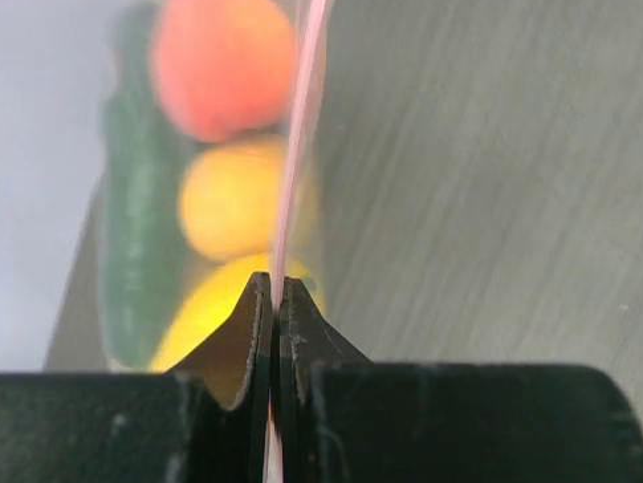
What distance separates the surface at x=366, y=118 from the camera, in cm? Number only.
45.2

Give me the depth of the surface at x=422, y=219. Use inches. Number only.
17.4

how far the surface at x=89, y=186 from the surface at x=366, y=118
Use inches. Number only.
13.5

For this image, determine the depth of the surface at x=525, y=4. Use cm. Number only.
39.9

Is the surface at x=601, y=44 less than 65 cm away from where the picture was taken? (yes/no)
yes

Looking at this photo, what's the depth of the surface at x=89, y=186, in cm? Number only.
59.1

